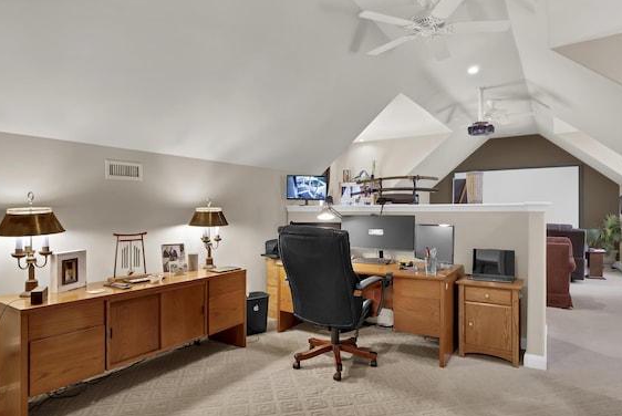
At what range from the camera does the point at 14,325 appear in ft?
6.79

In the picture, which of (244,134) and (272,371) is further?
(244,134)

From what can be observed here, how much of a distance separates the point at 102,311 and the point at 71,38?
169cm

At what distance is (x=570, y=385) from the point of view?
2.46 metres

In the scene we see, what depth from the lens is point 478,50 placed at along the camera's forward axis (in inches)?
145

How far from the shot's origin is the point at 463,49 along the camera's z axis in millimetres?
3643

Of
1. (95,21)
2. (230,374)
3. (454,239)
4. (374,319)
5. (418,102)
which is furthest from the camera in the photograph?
(418,102)

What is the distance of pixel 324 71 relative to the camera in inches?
136

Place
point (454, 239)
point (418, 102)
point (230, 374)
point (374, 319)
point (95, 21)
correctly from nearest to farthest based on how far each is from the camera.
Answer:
point (95, 21) → point (230, 374) → point (454, 239) → point (374, 319) → point (418, 102)

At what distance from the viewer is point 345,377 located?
2.64 metres

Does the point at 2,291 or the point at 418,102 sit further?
the point at 418,102

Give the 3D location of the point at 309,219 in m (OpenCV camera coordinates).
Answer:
(-0.02, 0.15, 4.42)

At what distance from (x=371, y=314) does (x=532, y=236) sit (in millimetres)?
1482

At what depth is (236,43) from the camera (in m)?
2.74

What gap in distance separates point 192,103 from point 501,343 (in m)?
3.21

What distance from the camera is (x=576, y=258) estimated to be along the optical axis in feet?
20.1

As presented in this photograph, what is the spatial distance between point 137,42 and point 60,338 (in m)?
1.90

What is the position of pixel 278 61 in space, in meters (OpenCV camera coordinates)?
(-0.28, -1.25, 3.08)

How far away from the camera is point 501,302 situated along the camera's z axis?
2739mm

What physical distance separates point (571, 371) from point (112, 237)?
3.83 meters

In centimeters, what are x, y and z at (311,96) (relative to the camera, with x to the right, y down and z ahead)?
(1, -115, 370)

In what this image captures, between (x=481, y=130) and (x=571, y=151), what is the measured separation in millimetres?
3995

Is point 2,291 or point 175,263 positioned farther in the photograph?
point 175,263
